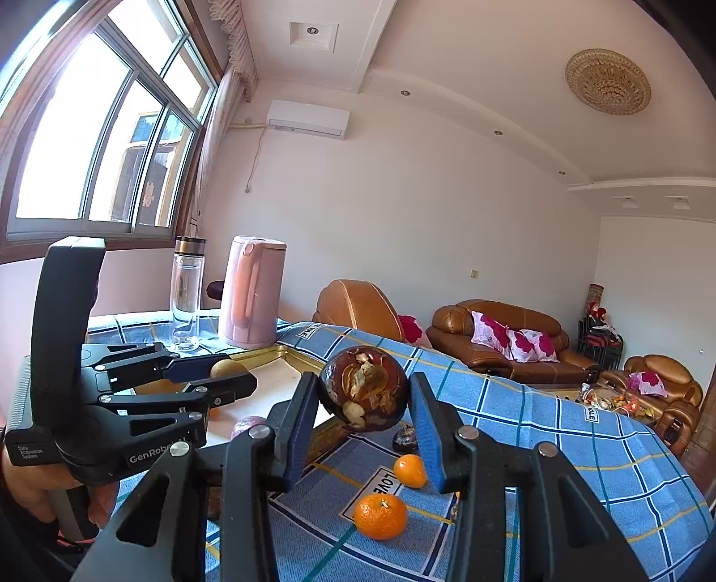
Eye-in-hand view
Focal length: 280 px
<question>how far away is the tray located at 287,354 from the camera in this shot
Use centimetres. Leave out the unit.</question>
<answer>47</answer>
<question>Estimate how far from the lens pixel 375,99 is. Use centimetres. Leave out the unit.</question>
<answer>230</answer>
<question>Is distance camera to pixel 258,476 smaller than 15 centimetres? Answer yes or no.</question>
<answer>yes</answer>
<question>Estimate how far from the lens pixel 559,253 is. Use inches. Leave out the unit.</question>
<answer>120</answer>
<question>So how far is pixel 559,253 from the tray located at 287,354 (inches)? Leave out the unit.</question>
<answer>157</answer>
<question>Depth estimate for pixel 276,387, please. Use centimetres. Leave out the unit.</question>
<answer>40</answer>
